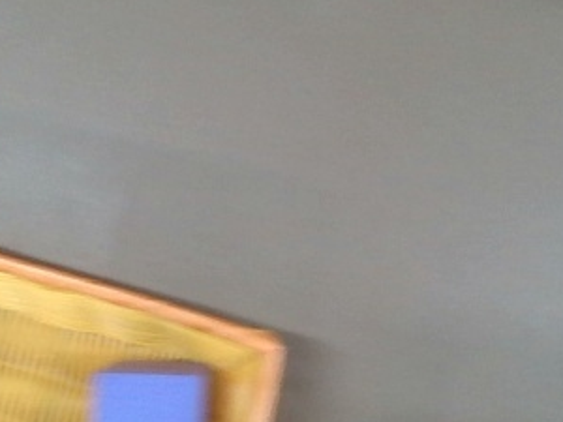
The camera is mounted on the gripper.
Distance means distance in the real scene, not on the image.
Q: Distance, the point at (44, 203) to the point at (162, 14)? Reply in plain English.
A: Approximately 6.0 inches.
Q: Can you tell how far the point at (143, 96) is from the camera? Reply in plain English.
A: It's 19.4 inches away.
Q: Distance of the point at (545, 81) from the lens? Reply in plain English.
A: Estimated at 19.5 inches.
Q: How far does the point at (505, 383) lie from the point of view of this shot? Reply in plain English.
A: About 18.8 inches.
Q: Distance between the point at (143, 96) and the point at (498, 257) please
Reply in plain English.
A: I'd say 10.2 inches.
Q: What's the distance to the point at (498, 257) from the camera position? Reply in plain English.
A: Looks like 19.1 inches.
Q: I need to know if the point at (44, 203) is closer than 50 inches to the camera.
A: Yes.
